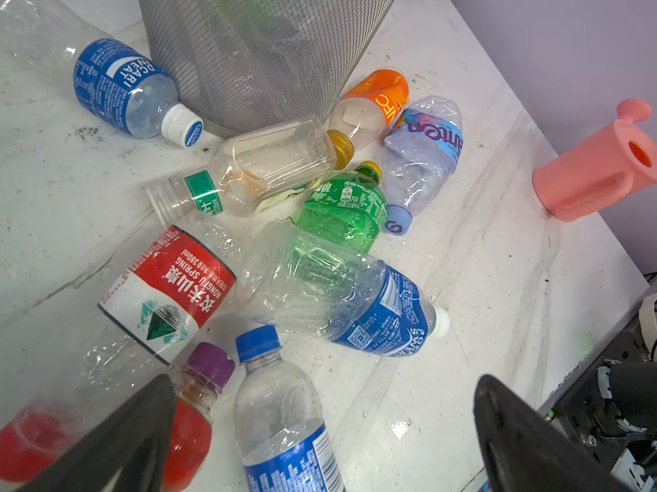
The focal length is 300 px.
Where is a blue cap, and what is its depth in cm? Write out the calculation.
Location: (257, 342)
Endpoints: (237, 351), (277, 335)
Apparent span = √((277 - 237)² + (351 - 335)²) = 43 px
True span ≈ 3.0 cm
Distance = focal length × true span / apparent span = 300 × 3.0 / 43 = 20.9 cm
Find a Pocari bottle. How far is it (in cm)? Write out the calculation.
Location: (287, 454)
Endpoints: (234, 428), (320, 404)
Apparent span = √((320 - 234)² + (428 - 404)²) = 89 px
True span ≈ 5.5 cm
Distance = focal length × true span / apparent span = 300 × 5.5 / 89 = 18.5 cm
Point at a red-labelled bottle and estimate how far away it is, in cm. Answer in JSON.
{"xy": [207, 369], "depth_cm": 20.3}
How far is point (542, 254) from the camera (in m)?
0.42
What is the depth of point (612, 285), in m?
0.45
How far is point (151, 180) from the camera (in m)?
0.27
